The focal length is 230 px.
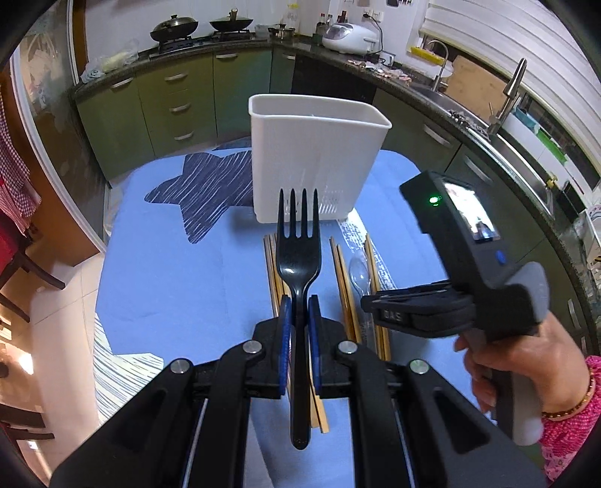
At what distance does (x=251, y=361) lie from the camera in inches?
2.83

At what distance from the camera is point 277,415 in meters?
0.18

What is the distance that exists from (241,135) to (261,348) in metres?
1.81

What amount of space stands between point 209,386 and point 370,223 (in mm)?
316

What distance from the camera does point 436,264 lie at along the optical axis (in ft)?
1.02

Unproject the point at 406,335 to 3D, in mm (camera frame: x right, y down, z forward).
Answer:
(133, 109, 245)

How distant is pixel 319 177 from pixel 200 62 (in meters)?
1.35

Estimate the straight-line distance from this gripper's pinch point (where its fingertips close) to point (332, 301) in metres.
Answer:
0.14

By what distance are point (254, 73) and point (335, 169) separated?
1.46 meters

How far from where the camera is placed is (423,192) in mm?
128

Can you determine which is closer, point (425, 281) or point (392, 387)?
point (392, 387)

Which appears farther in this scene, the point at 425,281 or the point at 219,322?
the point at 425,281

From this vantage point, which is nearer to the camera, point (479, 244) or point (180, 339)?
point (479, 244)

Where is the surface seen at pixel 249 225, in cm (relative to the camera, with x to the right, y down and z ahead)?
(-6.4, -2.8, 30.6)

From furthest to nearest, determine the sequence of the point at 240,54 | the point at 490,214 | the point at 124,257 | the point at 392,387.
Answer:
the point at 240,54, the point at 490,214, the point at 124,257, the point at 392,387

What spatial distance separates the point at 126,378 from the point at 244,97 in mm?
1651

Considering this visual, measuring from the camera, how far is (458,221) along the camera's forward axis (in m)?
0.11

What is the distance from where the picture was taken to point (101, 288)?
0.725 ft

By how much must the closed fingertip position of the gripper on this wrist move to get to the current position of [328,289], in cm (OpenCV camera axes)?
(3.6, 1.6, 13.8)

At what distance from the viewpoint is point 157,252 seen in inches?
10.39

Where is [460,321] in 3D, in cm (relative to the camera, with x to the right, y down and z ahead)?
(8.8, 4.0, 9.7)

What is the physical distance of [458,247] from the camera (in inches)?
4.25

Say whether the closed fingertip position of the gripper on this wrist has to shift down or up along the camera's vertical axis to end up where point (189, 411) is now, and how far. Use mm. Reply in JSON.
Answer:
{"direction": "down", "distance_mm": 17}

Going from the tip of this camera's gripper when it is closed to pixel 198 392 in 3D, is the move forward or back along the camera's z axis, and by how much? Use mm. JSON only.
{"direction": "back", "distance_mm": 69}

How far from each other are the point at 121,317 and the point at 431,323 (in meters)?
0.31

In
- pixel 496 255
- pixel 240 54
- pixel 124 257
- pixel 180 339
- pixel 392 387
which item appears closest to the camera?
pixel 392 387

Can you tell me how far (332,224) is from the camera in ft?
1.07
